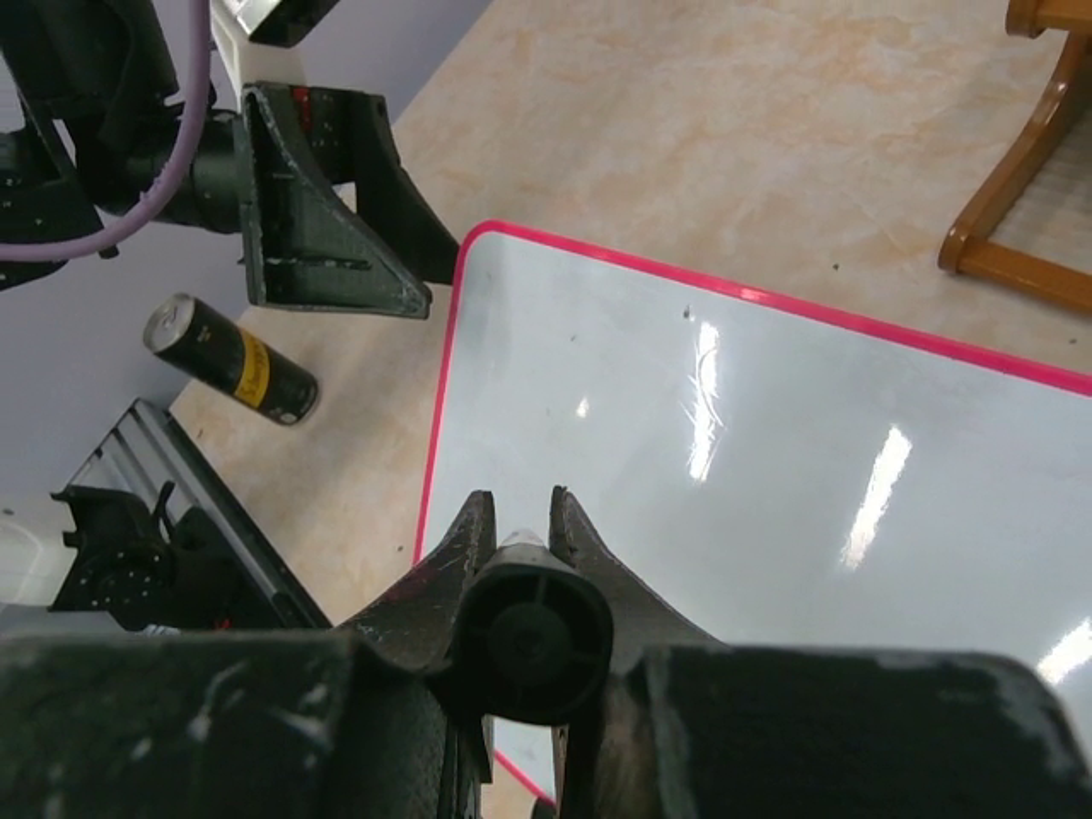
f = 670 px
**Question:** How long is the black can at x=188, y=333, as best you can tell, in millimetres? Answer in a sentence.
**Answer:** It measures roughly 149 millimeters.

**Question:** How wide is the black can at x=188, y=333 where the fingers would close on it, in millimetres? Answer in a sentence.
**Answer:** My estimate is 54 millimeters.

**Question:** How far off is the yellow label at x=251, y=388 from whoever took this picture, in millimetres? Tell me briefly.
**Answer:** Looks like 566 millimeters.

